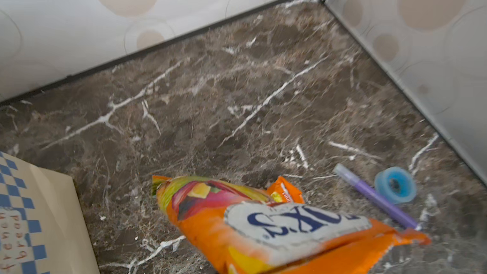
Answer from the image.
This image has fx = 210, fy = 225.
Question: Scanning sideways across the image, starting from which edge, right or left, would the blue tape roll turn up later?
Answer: Left

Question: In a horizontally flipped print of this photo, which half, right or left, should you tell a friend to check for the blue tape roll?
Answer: Left

